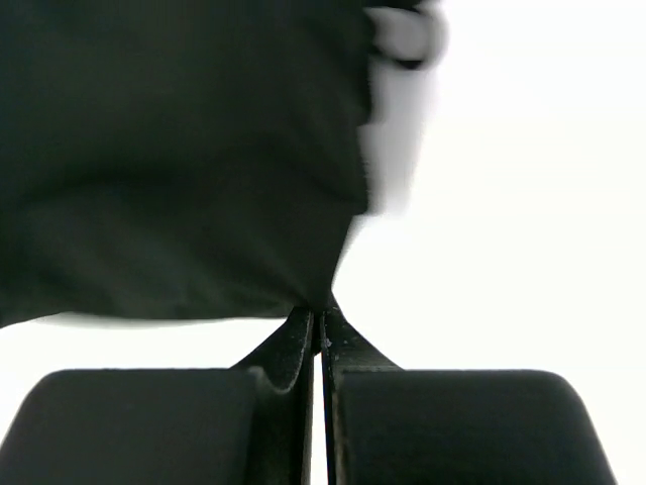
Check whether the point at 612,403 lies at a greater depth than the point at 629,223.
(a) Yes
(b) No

(a)

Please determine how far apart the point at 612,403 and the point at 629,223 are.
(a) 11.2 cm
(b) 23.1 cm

(a)

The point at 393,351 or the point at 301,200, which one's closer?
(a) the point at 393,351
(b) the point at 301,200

(b)

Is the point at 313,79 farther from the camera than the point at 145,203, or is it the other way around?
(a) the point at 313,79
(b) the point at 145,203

(b)

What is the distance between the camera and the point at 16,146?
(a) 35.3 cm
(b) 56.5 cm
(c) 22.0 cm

(c)

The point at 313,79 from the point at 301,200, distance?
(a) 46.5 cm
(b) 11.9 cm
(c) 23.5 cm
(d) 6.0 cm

(d)

